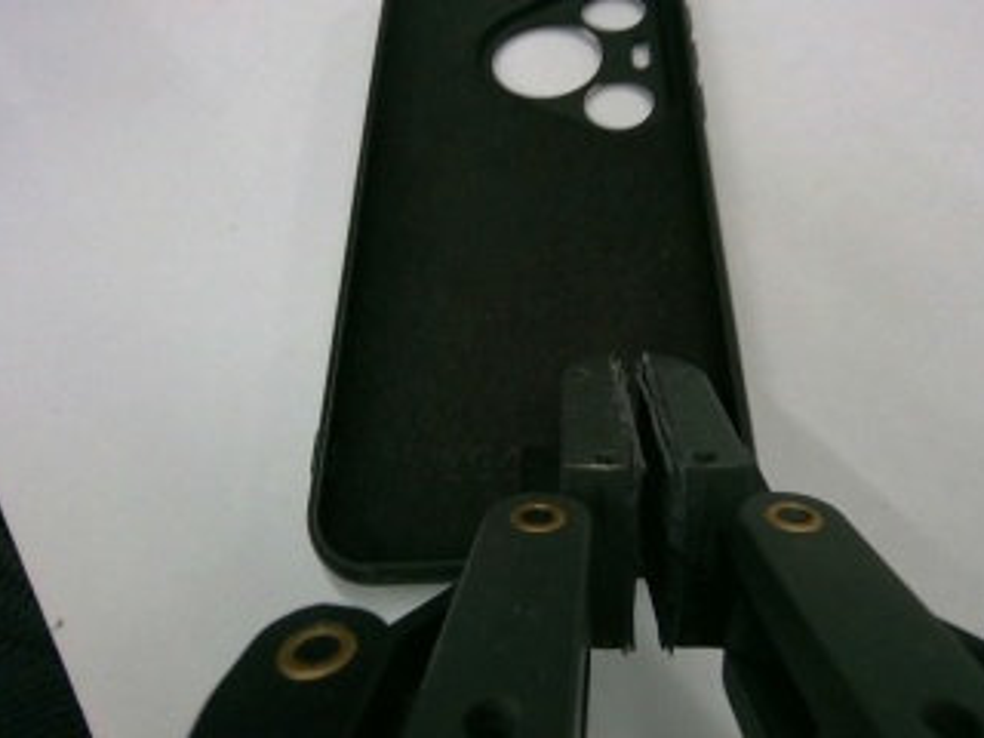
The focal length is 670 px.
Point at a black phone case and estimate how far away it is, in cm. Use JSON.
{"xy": [533, 256], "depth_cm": 14.7}
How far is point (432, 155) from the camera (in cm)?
16.1
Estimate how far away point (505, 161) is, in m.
0.159
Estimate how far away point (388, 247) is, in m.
0.149
